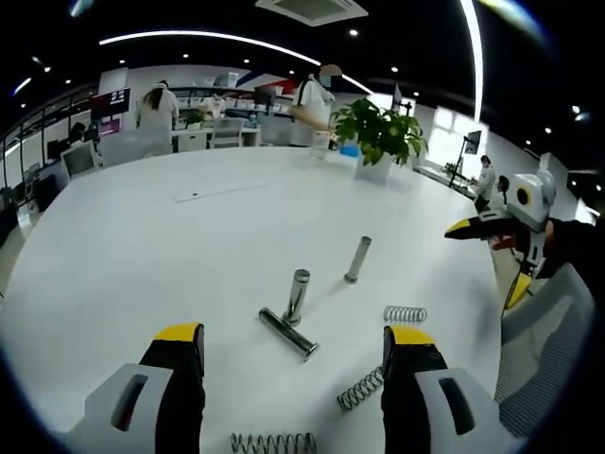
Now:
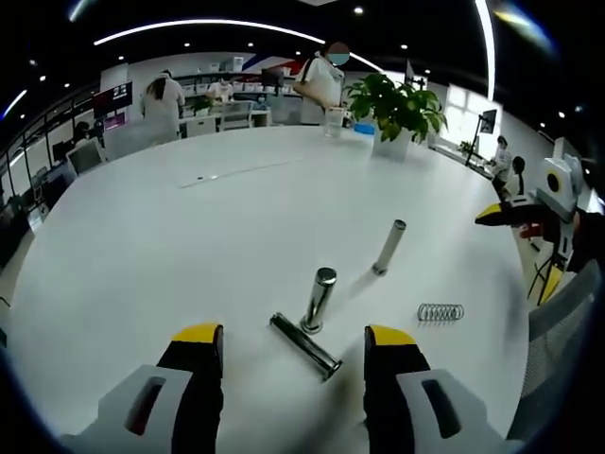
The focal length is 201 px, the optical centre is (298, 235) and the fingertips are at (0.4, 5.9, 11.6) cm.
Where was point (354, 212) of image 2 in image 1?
[331, 229]
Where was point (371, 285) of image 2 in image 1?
[342, 290]
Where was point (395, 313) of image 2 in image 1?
[363, 313]
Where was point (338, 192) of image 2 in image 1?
[319, 212]
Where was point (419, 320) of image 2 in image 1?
[385, 319]
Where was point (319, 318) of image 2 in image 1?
[297, 313]
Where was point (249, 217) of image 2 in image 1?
[237, 231]
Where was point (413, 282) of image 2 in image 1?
[381, 289]
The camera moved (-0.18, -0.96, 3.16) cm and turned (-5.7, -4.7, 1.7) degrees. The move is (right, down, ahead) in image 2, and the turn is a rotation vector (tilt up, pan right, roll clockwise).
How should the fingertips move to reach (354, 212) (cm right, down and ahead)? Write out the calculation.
Same point in image 1: (331, 229)
Lens distortion: small
Corrected for the turn = (331, 229) rotated by (5.7, 4.7, -1.7) degrees = (348, 207)
Parallax in x = 348 - 354 = -6 px, too small to triangulate
Depth by eye ≈ 28.0 cm
Right of the camera ≈ 8.0 cm
Down from the camera ≈ -3.3 cm
From the fingertips = (right, down, depth) - fingertips = (8.0, -3.3, 28.0) - (0.4, 5.9, 11.6) = (7.6, -9.2, 16.4) cm
Between the fingers? no
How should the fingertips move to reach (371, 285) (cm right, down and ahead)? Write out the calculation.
Same point in image 1: (342, 290)
Lens distortion: small
Corrected for the turn = (342, 290) rotated by (5.7, 4.7, -1.7) degrees = (360, 268)
Parallax in y = 268 - 285 = -17 px
Pixels from centre = 268 - 235 = 33 px
Depth = (focal length · move down - pixels from centre · move ahead) / parallax = (201 · (-0.96) - 33 · 3.16) / (-17) = (-192.96 - 104.28) / (-17) = -297.24 / (-17) = 17.5 cm
Right of the camera ≈ 6.8 cm
Down from the camera ≈ 4.7 cm
From the fingertips = (right, down, depth) - fingertips = (6.8, 4.7, 17.5) - (0.4, 5.9, 11.6) = (6.4, -1.2, 5.9) cm
Between the fingers? no
